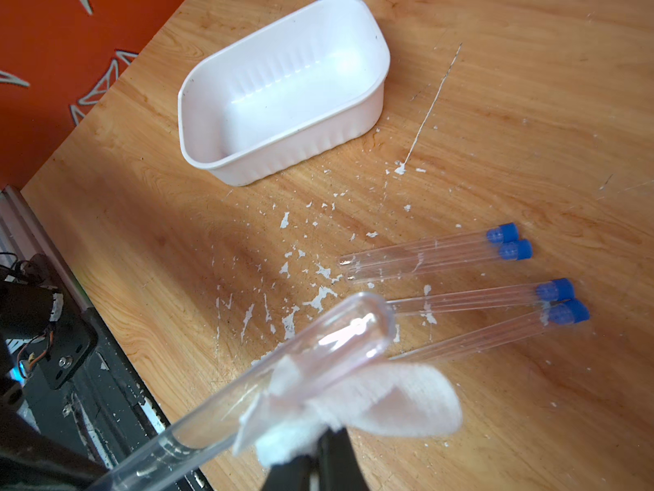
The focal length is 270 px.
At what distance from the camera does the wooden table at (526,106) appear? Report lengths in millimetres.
294
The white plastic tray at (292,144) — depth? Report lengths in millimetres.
295
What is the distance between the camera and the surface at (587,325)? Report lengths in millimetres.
227
